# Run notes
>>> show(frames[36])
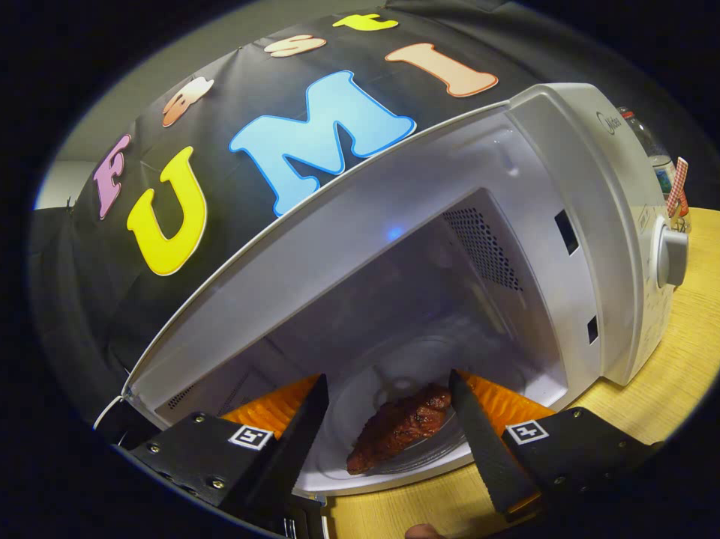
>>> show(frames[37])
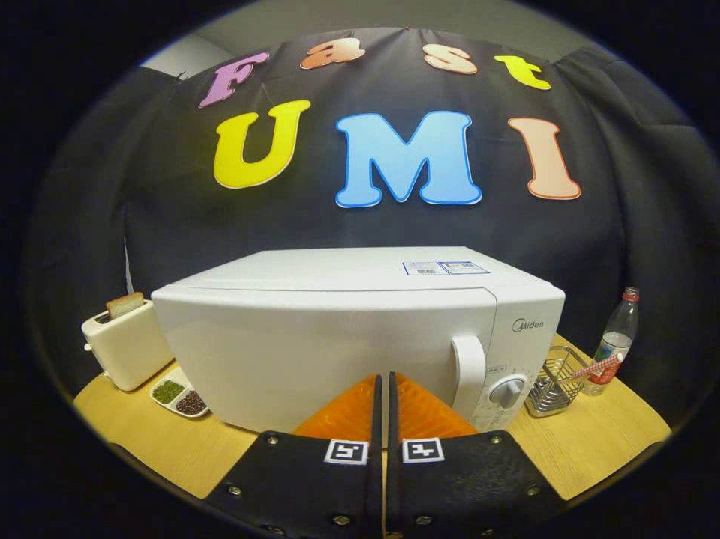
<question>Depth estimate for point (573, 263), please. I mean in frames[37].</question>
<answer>43.2 cm.</answer>
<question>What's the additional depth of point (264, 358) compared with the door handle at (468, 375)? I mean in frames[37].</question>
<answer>4.1 cm.</answer>
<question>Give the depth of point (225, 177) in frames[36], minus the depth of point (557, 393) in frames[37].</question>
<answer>24.1 cm.</answer>
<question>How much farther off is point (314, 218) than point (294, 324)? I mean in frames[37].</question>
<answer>41.4 cm.</answer>
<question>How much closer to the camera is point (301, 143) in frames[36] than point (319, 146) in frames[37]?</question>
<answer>12.1 cm.</answer>
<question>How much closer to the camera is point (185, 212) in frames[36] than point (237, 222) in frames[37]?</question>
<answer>13.9 cm.</answer>
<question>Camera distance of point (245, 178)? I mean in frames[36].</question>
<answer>44.1 cm.</answer>
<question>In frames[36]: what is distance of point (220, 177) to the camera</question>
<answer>44.2 cm.</answer>
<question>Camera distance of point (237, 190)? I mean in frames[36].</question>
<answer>44.4 cm.</answer>
